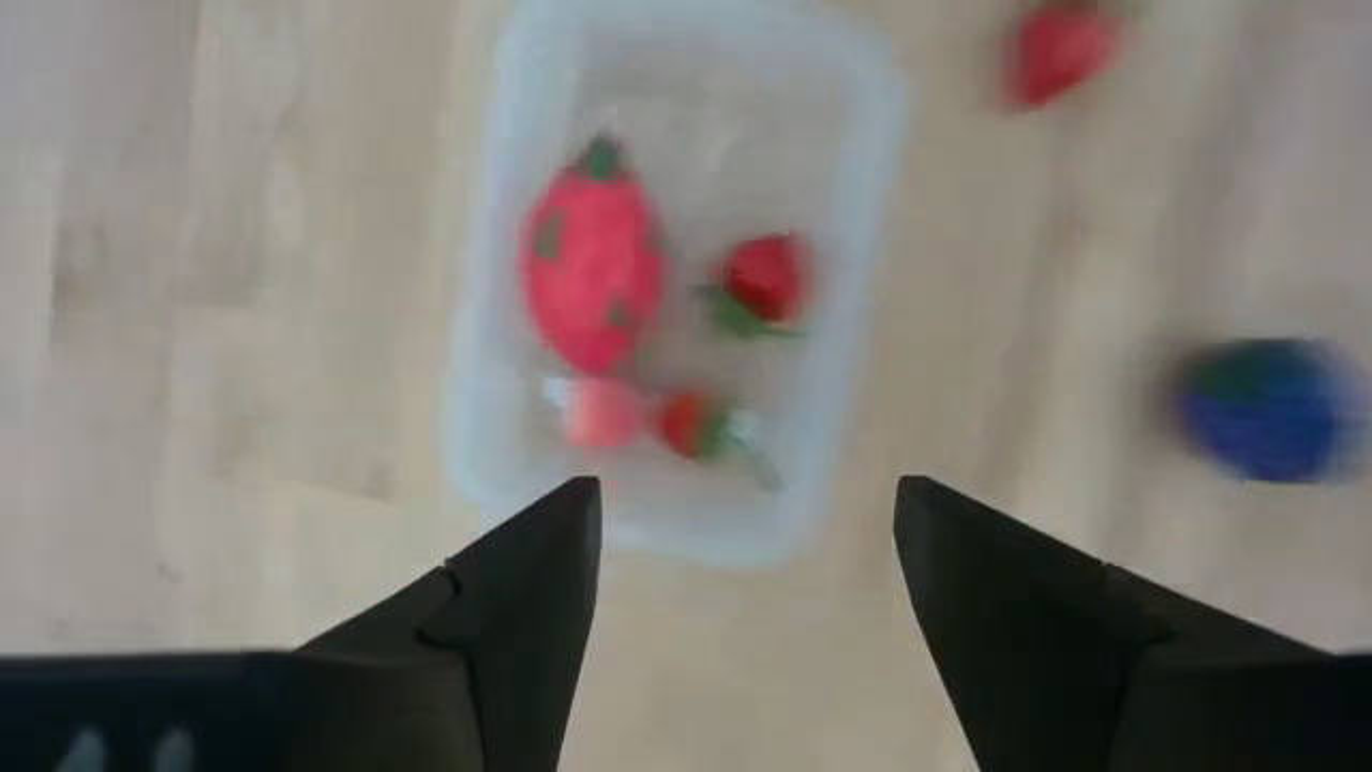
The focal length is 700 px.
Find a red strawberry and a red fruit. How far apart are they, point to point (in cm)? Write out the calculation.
Red strawberry: pixel (1064, 50), depth ≈ 23.0 cm
Red fruit: pixel (592, 260), depth ≈ 21.7 cm
Difference across the image ≈ 17.2 cm
Depth difference = 23.0 - 21.7 = 1.3 cm
Total distance = √(difference across the image² + depth difference²) = √(17.2² + 1.3²) = 17.2 cm
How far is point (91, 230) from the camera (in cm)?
26.4
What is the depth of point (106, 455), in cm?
27.4
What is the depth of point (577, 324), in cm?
22.3
